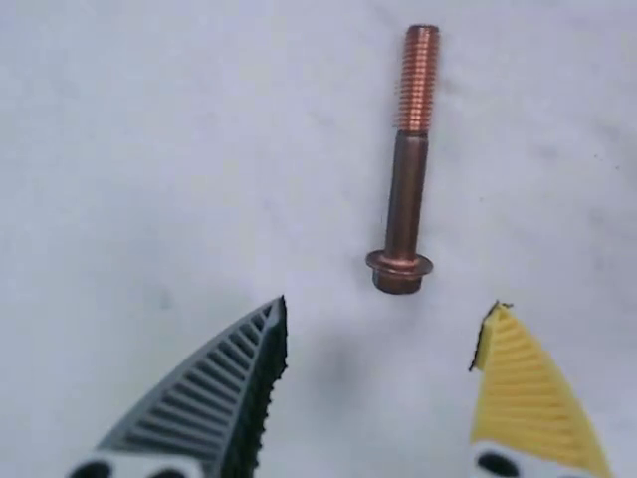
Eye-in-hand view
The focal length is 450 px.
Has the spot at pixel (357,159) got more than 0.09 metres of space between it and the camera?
Yes.
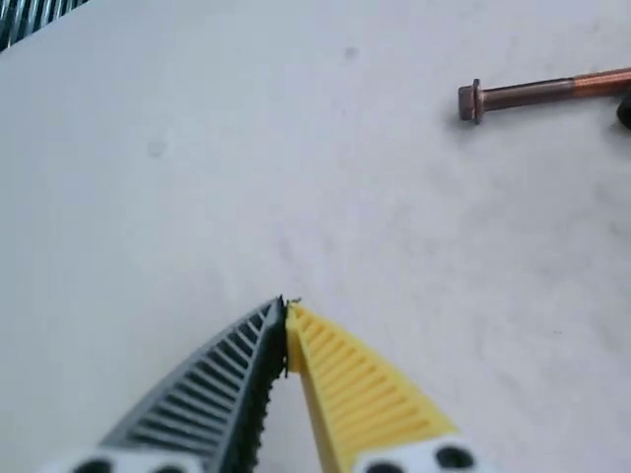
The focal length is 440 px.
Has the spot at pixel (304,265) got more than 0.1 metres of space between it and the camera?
Yes.
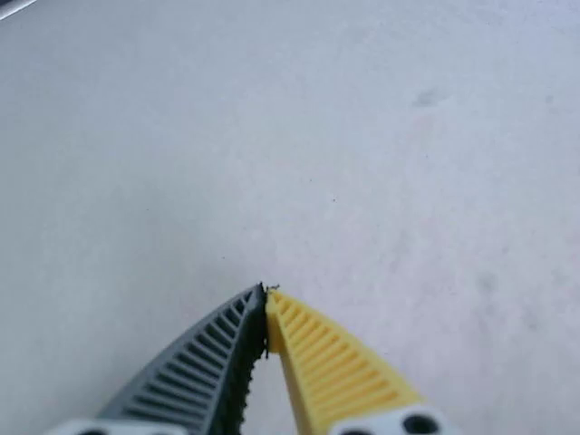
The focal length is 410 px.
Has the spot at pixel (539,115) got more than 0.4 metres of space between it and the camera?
No.
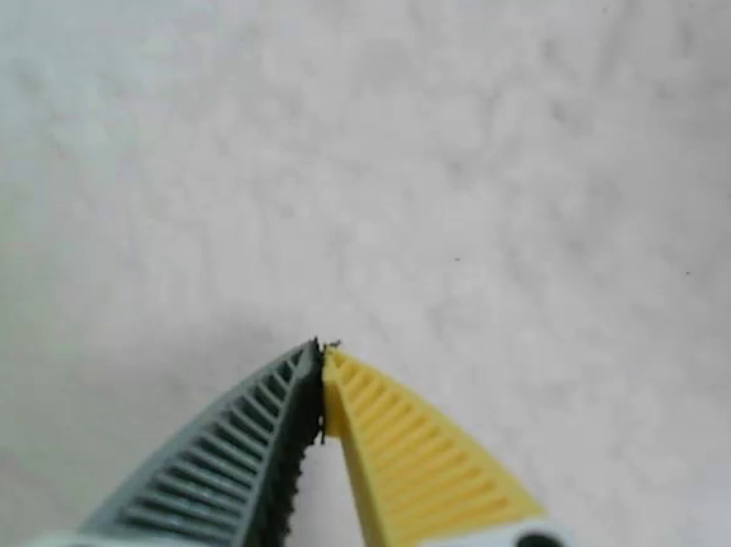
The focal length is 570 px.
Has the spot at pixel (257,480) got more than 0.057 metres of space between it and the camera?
Yes.
